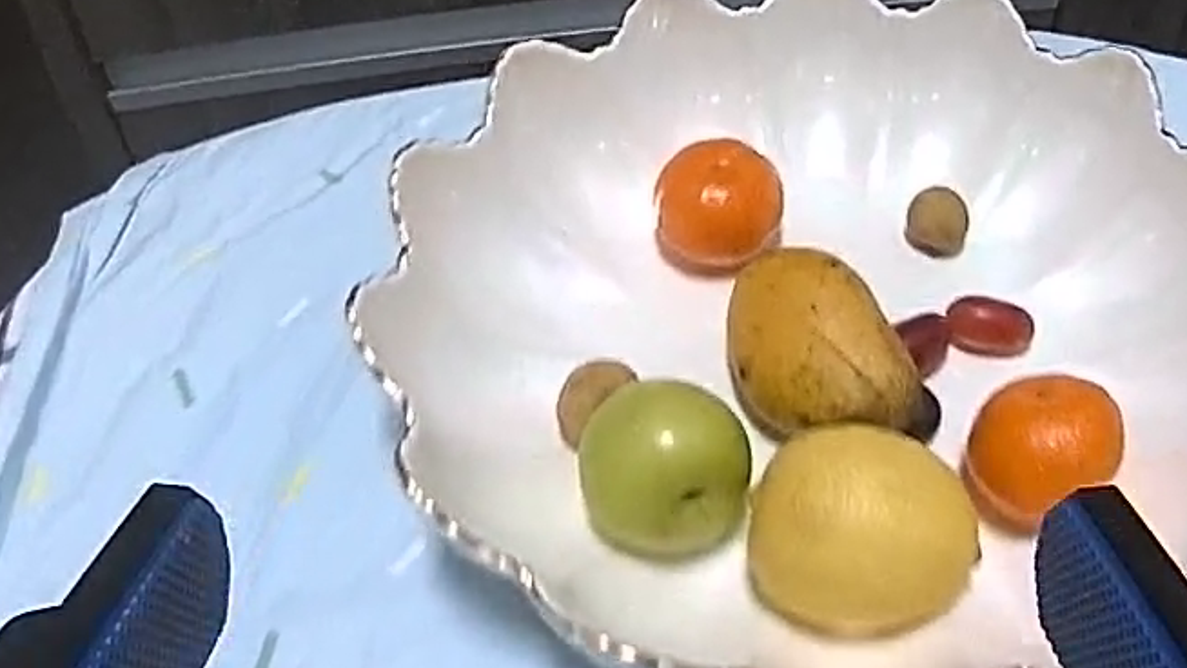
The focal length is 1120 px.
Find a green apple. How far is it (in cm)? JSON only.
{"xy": [668, 463], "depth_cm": 28.8}
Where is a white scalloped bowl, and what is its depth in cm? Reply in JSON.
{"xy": [1102, 225], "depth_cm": 36.6}
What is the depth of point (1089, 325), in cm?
35.5
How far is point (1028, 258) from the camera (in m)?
0.379
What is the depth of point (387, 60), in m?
0.607
